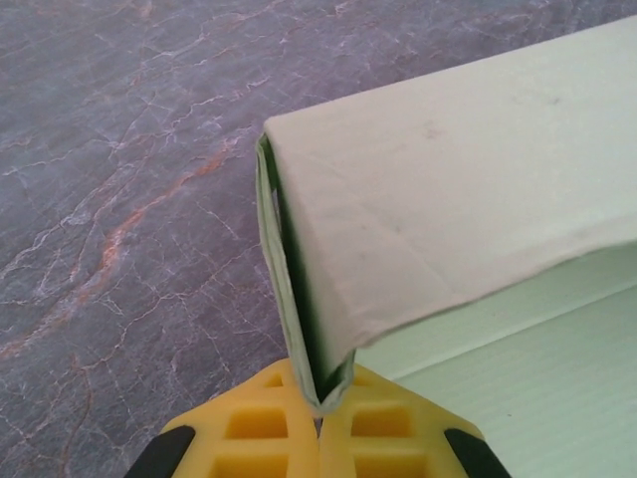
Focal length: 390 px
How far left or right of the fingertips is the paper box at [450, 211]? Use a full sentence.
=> To line the gripper up with the paper box at [450, 211], it needs to move 24 mm right.
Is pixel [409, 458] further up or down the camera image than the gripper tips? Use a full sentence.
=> In the camera image, pixel [409, 458] appears further down.
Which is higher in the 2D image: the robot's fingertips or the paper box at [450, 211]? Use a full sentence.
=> The paper box at [450, 211] is higher in the 2D image.
